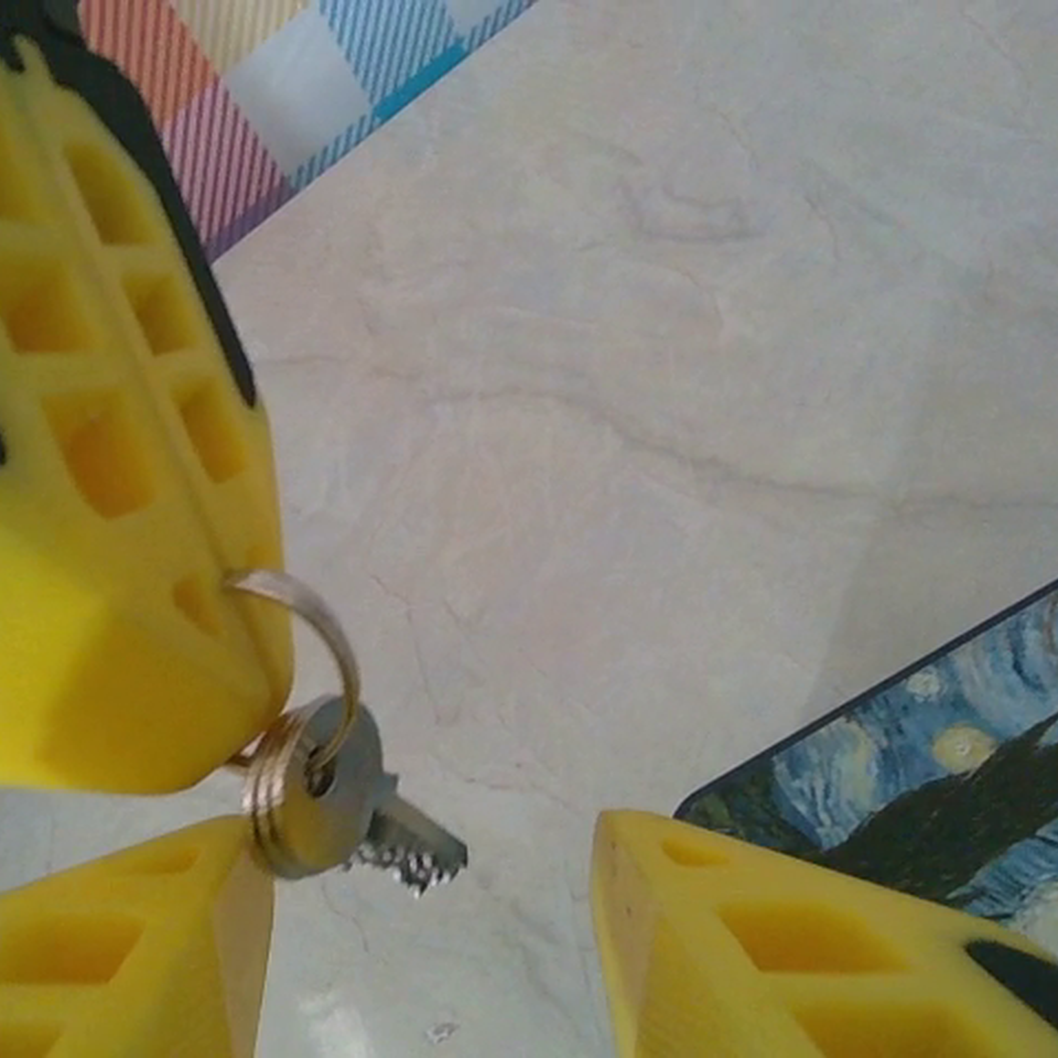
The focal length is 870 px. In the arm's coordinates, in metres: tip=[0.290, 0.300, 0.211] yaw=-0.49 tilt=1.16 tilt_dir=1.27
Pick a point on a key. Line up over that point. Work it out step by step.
Key: at (329, 816)
Spot straight below the gripper: (429, 858)
Gap right in the image ≈ -0.004 m
Gap up in the image ≈ 0.000 m
Image right, in the arm's axes = (cos(yaw), sin(yaw)) = (cos(-0.49), sin(-0.49)) = (0.882, -0.471)
Image up, in the arm's axes = (-sin(yaw), cos(yaw)) = (0.471, 0.882)
Move = gap right × image right + gap up × image up = -0.004 × (0.882, -0.471) + 0.000 × (0.471, 0.882) = (-0.004, 0.002) m
Goal = tip + move = (0.290, 0.300) + (-0.004, 0.002) = (0.286, 0.302) m
Length of the move = √((-0.004)² + 0.002²) = 0.004 m
Lined up before moving (within 0.02 m)? 0.004 < 0.02, so yes
